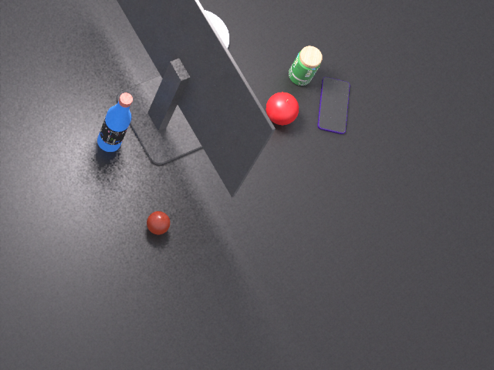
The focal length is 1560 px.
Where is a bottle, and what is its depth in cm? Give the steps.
Pixel: (116, 124)
Opposite edges: (105, 117), (127, 126)
Size in the image = √((127 − 105)² + (126 − 117)²) = 24 px
Actual size ≈ 5.7 cm
Depth = focal length × actual size ÷ size in the image = 1560 × 5.7 ÷ 24 = 370.5 cm
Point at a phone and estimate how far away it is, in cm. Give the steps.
Pixel: (333, 105)
Opposite edges: (319, 104), (348, 107)
Size in the image = √((348 − 319)² + (107 − 104)²) = 29 px
Actual size ≈ 7.6 cm
Depth = focal length × actual size ÷ size in the image = 1560 × 7.6 ÷ 29 = 408.8 cm
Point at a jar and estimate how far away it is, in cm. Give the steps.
Pixel: (305, 65)
Opposite edges: (295, 59), (316, 72)
Size in the image = √((316 − 295)² + (72 − 59)²) = 25 px
Actual size ≈ 6.1 cm
Depth = focal length × actual size ÷ size in the image = 1560 × 6.1 ÷ 25 = 380.6 cm
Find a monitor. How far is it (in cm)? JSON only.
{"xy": [194, 92], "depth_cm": 368.9}
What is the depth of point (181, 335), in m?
3.70
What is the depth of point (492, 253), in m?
4.01
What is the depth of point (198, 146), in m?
3.91
